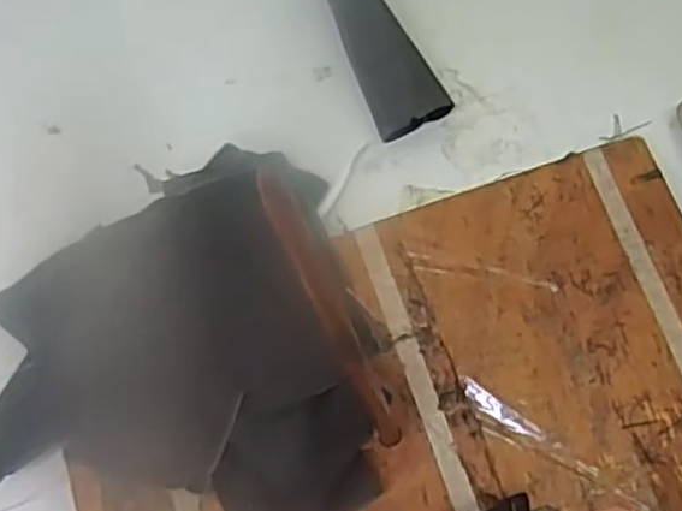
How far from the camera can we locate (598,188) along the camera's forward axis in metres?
0.369

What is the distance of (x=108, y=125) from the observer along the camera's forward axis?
419 millimetres

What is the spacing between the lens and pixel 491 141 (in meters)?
0.395

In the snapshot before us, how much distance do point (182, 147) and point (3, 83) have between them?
99mm

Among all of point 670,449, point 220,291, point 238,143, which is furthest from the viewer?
point 238,143

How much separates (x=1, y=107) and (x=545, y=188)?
26.1cm

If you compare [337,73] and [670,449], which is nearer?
[670,449]

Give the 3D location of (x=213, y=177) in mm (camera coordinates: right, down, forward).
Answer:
(-55, -35, 393)

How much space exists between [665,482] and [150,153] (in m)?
0.269

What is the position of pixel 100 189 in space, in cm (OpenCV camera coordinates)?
(-10.6, -3.0, 40.3)

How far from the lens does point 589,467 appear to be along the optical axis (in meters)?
0.329

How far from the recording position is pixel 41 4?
45.6 centimetres

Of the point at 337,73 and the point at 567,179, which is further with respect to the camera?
the point at 337,73

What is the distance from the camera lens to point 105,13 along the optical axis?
44.7cm

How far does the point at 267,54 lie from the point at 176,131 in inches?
2.29

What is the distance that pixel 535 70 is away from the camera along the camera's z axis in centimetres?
40.7

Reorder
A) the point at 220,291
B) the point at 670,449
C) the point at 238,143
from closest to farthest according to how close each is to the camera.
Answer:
the point at 670,449 < the point at 220,291 < the point at 238,143

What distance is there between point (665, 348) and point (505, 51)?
6.59 inches

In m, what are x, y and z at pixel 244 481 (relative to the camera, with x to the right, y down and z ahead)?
(-0.035, 0.085, 0.335)

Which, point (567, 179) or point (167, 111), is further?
point (167, 111)

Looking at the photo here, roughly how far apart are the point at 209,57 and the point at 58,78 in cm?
7.3

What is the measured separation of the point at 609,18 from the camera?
1.362 feet

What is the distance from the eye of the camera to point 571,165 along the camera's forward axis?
37.3cm
